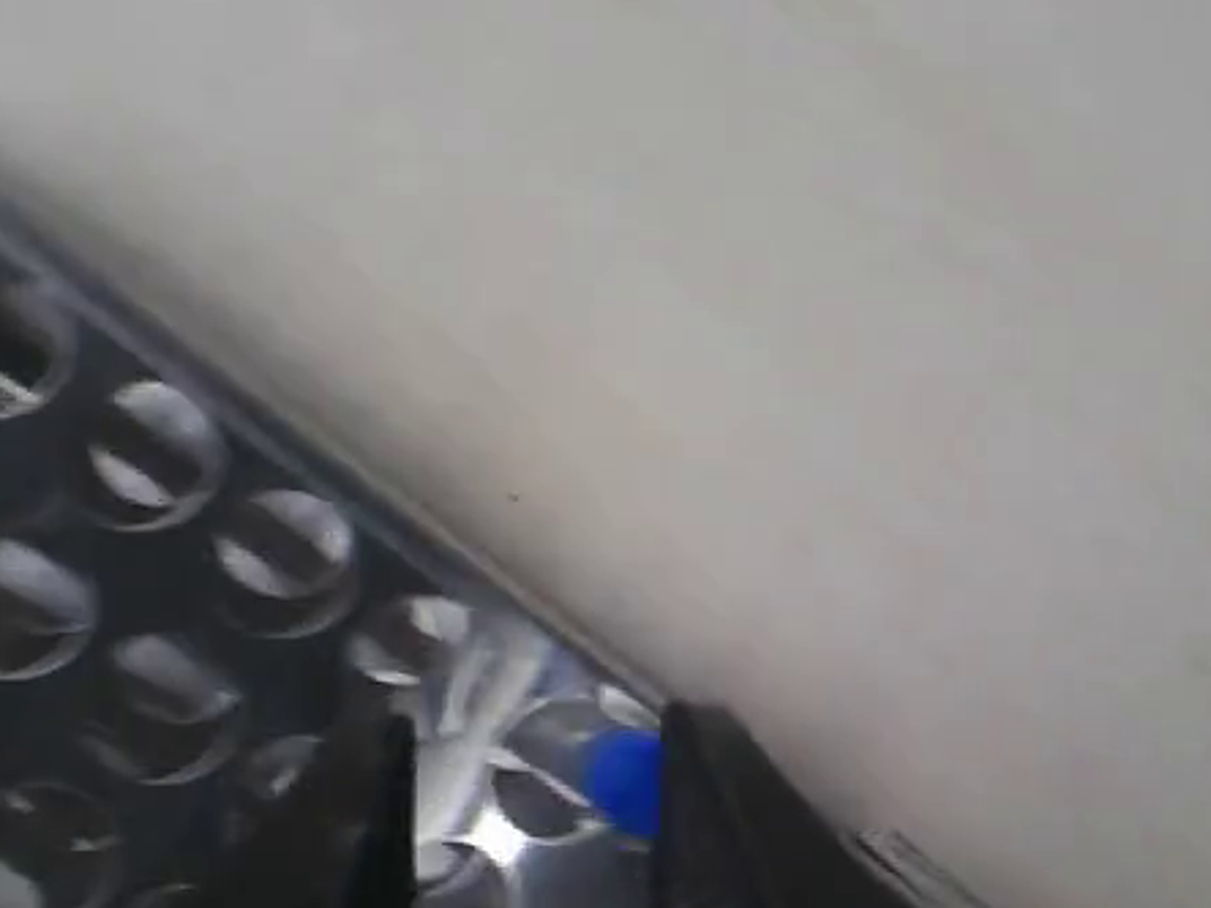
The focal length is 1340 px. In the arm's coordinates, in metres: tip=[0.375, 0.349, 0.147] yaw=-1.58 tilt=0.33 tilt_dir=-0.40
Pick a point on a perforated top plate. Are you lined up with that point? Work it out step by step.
Perforated top plate: pixel (238, 470)
Spot straight below the gripper: (465, 637)
Gap right in the image ≈ -0.032 m
Gap up in the image ≈ 0.024 m
Image right, in the arm's axes = (cos(yaw), sin(yaw)) = (cos(-1.58), sin(-1.58)) = (-0.009, -1.000)
Image up, in the arm's axes = (-sin(yaw), cos(yaw)) = (1.000, -0.009)
Move = gap right × image right + gap up × image up = -0.032 × (-0.009, -1.000) + 0.024 × (1.000, -0.009) = (0.024, 0.032) m
Goal = tip + move = (0.375, 0.349) + (0.024, 0.032) = (0.399, 0.381) m
Length of the move = √(0.024² + 0.032²) = 0.040 m
Lined up (within 0.02 m)? 0.040 ≥ 0.02, so no
